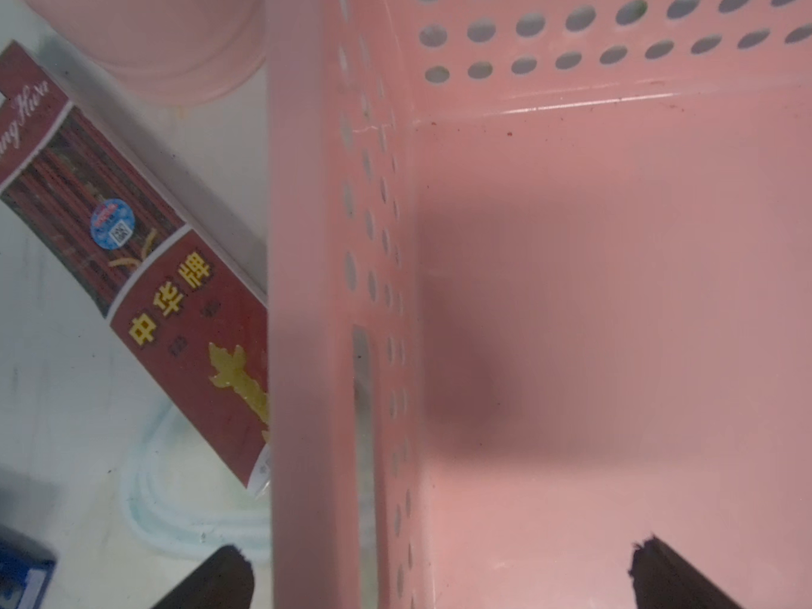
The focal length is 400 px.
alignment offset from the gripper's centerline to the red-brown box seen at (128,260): Left: 11.8 centimeters, up: 3.9 centimeters
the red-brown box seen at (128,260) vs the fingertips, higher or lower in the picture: Higher
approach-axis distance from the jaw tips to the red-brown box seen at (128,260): 8.3 centimeters
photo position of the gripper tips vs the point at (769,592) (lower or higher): Higher
